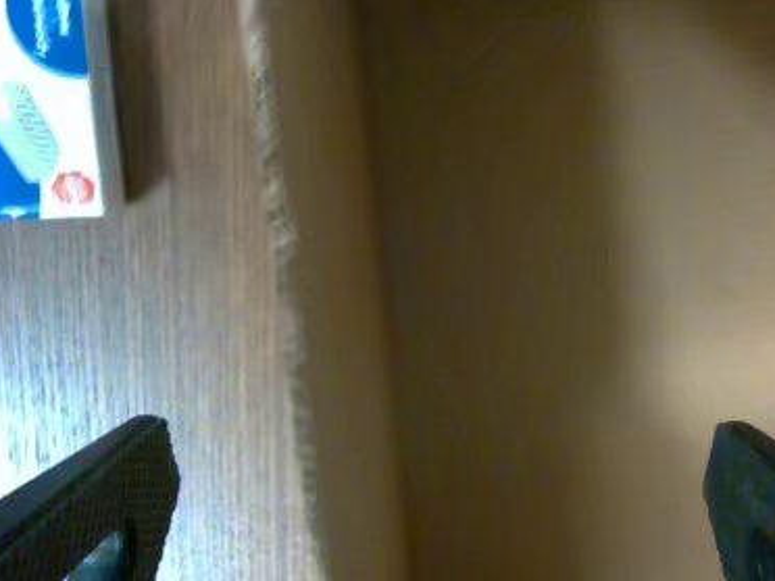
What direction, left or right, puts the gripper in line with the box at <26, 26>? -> left
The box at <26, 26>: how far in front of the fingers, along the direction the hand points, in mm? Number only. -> 76
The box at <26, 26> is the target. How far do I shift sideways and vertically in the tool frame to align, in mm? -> 91 to the left, 46 up
